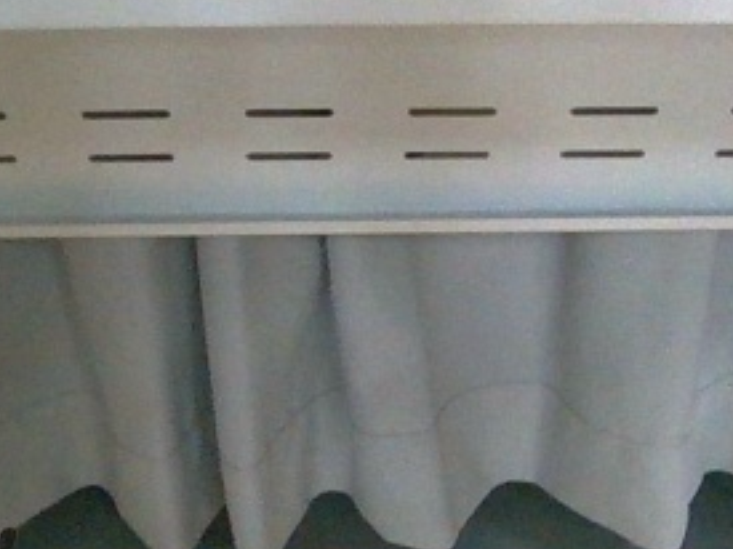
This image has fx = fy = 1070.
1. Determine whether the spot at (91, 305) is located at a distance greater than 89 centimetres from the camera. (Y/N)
N.
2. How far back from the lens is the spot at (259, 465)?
73 centimetres.
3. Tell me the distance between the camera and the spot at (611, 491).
72 centimetres.
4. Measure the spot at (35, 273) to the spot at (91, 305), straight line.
5 centimetres.
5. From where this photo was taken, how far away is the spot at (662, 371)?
73 centimetres.
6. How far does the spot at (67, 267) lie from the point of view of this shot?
70 centimetres.
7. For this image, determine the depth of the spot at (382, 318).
72 centimetres.
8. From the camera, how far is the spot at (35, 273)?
71 centimetres.
